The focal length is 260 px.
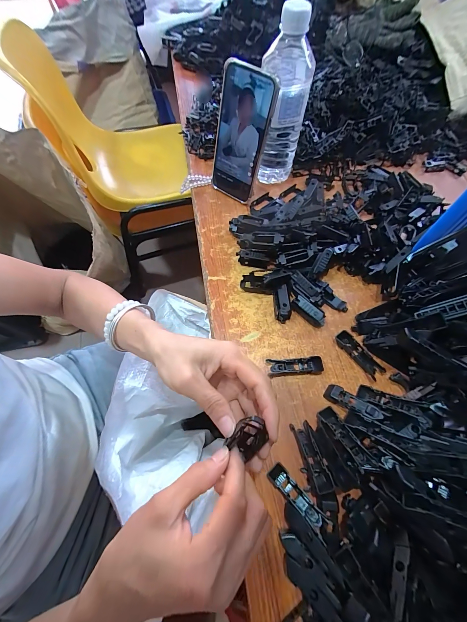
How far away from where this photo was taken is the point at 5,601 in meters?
0.254

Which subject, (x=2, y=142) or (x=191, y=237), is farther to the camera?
(x=191, y=237)

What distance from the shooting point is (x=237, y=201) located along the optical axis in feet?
1.451

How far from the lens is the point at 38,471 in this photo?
257 millimetres

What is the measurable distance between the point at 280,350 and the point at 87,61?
1.059m

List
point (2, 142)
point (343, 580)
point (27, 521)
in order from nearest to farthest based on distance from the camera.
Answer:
point (343, 580)
point (27, 521)
point (2, 142)

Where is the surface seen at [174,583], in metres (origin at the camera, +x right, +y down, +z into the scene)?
(-0.031, 0.143, 0.135)

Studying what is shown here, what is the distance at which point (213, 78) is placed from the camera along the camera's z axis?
56.6 cm

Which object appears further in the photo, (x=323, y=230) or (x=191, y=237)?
(x=191, y=237)

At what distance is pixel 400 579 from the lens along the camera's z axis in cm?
21.1

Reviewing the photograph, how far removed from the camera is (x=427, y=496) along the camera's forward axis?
221mm

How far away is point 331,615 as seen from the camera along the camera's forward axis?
0.699 ft

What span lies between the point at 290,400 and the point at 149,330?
0.185m

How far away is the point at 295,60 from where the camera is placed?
337 mm

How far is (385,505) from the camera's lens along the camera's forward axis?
9.58 inches

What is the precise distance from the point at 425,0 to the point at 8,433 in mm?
965

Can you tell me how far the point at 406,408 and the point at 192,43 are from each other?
0.865 m

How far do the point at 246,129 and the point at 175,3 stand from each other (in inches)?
28.58

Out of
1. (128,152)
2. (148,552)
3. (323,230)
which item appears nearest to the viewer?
(148,552)

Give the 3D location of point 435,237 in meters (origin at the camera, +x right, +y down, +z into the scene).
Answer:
(0.252, -0.092, 0.325)

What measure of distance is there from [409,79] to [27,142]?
76.8 cm

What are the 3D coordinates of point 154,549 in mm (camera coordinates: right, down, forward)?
(-46, 137, 148)

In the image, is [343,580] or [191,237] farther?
[191,237]
